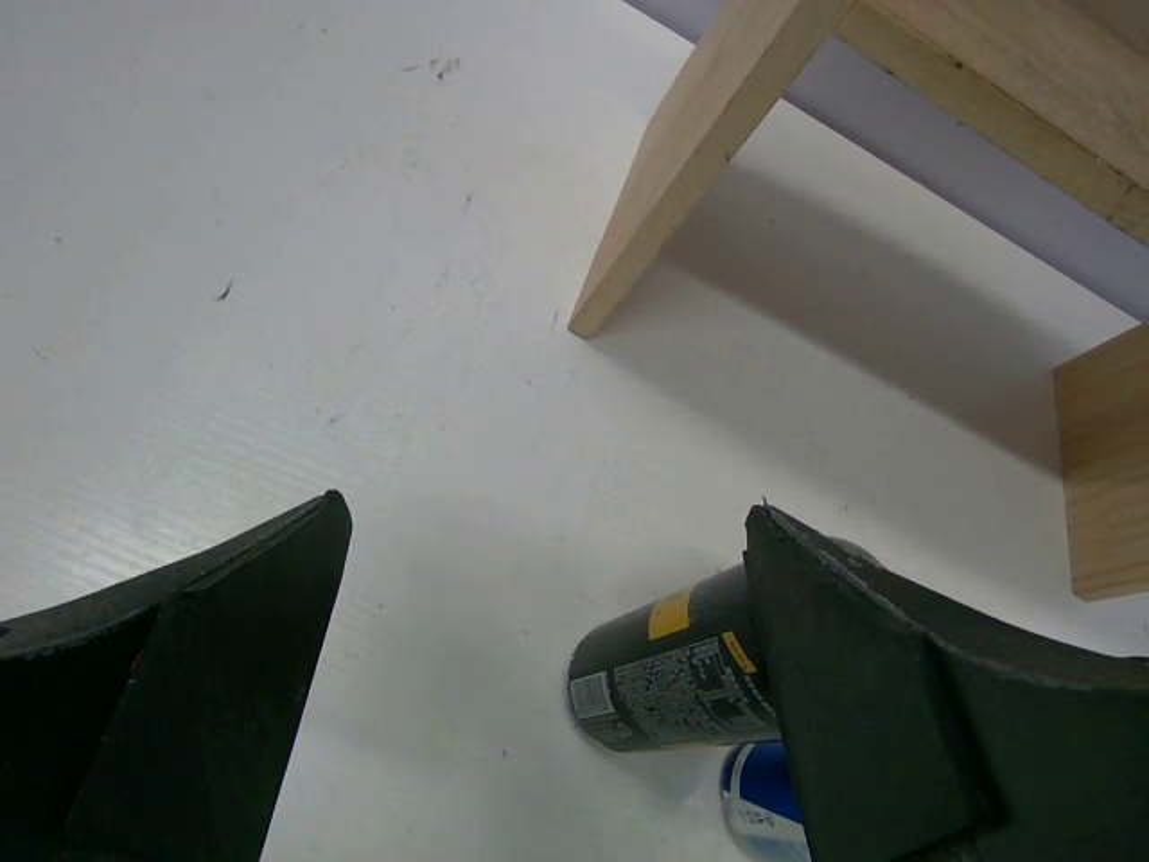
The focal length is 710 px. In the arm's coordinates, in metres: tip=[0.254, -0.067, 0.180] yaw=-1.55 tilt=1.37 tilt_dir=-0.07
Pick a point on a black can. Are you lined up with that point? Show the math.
Black can: at (665, 677)
Spot straight below the gripper: (392, 650)
Gap right in the image ~ 0.078 m
Gap up in the image ~ -0.017 m
Image right, in the arm's axes = (cos(yaw), sin(yaw)) = (cos(-1.55), sin(-1.55)) = (0.021, -1.000)
Image up, in the arm's axes = (-sin(yaw), cos(yaw)) = (1.000, 0.021)
Move = gap right * image right + gap up * image up = 0.078 * (0.021, -1.000) + (-0.017) * (1.000, 0.021) = (-0.015, -0.078) m
New position = tip + move = (0.254, -0.067) + (-0.015, -0.078) = (0.239, -0.145) m
Length of the move = sqrt((-0.015)**2 + (-0.078)**2) = 0.079 m
Lined up (within 0.02 m)? 0.079 >= 0.02, so no
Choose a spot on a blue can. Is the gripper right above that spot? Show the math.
Blue can: at (760, 798)
Spot straight below the gripper: (392, 650)
Gap right in the image ~ 0.152 m
Gap up in the image ~ -0.054 m
Image right, in the arm's axes = (cos(yaw), sin(yaw)) = (cos(-1.55), sin(-1.55)) = (0.021, -1.000)
Image up, in the arm's axes = (-sin(yaw), cos(yaw)) = (1.000, 0.021)
Move = gap right * image right + gap up * image up = 0.152 * (0.021, -1.000) + (-0.054) * (1.000, 0.021) = (-0.051, -0.153) m
New position = tip + move = (0.254, -0.067) + (-0.051, -0.153) = (0.203, -0.220) m
Length of the move = sqrt((-0.051)**2 + (-0.153)**2) = 0.161 m
Lined up (within 0.02 m)? 0.161 >= 0.02, so no
